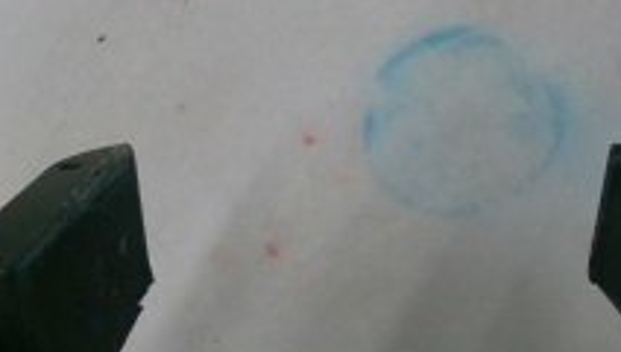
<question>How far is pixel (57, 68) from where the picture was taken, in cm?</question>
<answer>The depth is 20.4 centimeters.</answer>
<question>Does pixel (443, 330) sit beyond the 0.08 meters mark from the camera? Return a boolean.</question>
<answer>True</answer>
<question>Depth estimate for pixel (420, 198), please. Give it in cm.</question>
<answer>The depth is 14.2 centimeters.</answer>
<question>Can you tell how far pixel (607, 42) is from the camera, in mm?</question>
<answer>About 141 millimeters from the camera.</answer>
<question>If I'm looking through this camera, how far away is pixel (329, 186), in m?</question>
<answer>About 0.152 meters.</answer>
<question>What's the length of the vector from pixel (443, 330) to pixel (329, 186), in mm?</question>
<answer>Around 44 millimeters.</answer>
